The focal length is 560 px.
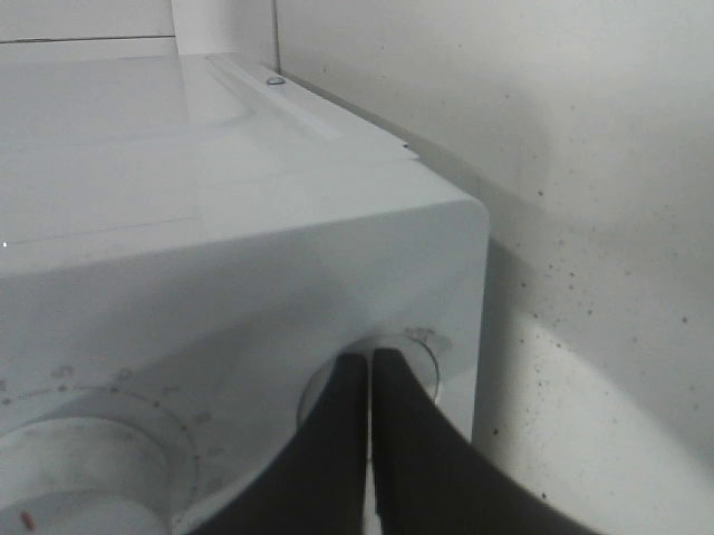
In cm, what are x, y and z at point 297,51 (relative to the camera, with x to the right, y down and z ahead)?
(-3.2, -10.4, 29.6)

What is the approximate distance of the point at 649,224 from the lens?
0.340 feet

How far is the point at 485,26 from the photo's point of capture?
144 millimetres

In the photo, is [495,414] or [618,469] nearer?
[618,469]

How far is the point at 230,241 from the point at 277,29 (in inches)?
9.92

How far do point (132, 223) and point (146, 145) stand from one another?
52mm

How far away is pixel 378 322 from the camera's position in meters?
0.115

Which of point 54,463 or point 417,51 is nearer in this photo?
point 54,463

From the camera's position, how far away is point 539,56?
0.126 meters

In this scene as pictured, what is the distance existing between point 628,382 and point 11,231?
0.396ft

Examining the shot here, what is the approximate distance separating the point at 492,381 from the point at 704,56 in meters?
0.098

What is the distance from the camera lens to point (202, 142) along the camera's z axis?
0.158 metres

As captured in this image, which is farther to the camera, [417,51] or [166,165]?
[417,51]

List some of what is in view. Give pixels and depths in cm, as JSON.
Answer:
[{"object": "round button", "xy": [422, 360], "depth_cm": 12.4}]

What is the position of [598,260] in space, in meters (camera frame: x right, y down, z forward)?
(0.050, 0.003, 0.116)

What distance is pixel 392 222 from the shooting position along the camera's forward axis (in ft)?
0.371

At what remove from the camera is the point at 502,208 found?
144 millimetres

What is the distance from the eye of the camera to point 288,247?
10.6cm
